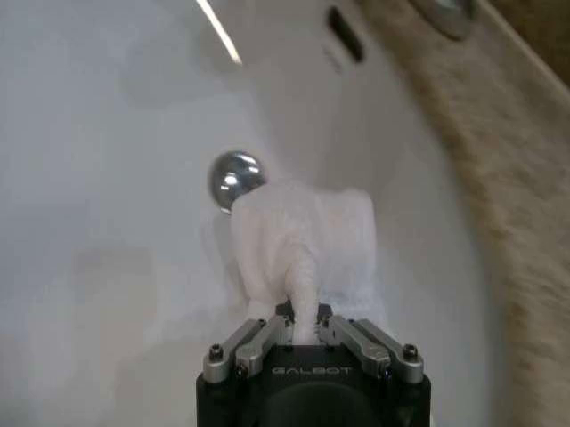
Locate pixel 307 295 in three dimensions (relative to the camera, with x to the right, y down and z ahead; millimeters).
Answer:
(12, 38, 182)

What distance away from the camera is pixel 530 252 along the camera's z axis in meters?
0.154

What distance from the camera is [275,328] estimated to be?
15.8 centimetres

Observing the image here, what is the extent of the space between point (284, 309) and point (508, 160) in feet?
0.499

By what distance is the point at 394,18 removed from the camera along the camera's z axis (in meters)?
0.212

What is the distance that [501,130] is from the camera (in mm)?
179

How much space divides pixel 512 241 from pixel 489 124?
59 mm

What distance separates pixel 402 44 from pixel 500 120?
0.076 m

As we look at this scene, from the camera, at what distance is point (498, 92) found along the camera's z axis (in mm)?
192

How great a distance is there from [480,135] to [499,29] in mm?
95

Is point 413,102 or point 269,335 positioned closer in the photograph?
point 269,335

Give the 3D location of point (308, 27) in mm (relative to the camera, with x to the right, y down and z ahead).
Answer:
(18, -130, 262)

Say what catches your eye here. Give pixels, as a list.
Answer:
- white towel (303,235)
- chrome drain (236,176)

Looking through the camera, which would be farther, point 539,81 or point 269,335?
point 539,81

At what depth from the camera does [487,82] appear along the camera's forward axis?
0.193 meters

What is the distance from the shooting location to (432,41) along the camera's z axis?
0.664 ft

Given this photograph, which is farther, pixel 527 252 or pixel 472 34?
pixel 472 34

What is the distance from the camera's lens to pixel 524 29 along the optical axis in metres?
0.224
